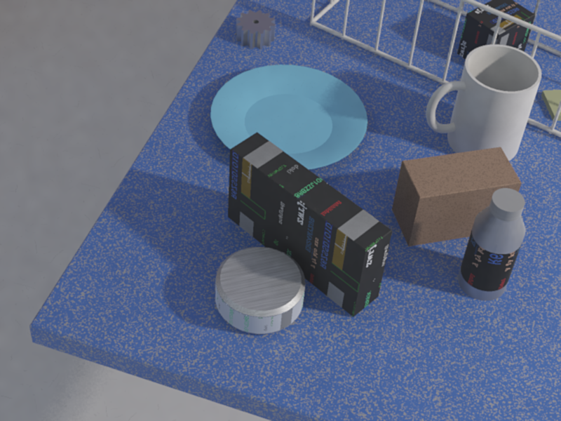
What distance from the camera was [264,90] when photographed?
118.6 centimetres

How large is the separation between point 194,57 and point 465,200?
4.738 ft

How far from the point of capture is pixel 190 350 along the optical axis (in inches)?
37.05

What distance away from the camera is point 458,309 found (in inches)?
39.10

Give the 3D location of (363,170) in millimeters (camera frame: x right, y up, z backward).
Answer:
(91, 44, -1117)

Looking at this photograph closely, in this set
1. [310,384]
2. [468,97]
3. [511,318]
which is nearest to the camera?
[310,384]

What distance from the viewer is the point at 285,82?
1194mm

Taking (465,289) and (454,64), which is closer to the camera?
(465,289)

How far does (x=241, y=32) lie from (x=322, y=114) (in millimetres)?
159

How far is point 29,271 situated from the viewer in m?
1.903

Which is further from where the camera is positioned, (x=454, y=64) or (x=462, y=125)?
(x=454, y=64)

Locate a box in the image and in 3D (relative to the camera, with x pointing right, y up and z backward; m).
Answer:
[449, 193], at (0.166, 0.017, -0.997)

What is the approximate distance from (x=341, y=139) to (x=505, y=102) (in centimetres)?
18.5

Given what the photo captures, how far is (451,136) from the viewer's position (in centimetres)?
114.3

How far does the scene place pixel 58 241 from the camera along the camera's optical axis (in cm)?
195.8

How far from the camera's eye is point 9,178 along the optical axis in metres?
2.062

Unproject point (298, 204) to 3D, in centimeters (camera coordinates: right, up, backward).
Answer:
(1.7, 0.6, -94.7)

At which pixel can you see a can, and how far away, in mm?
(259,290), 950 mm

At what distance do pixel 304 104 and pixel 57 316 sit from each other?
39.3cm
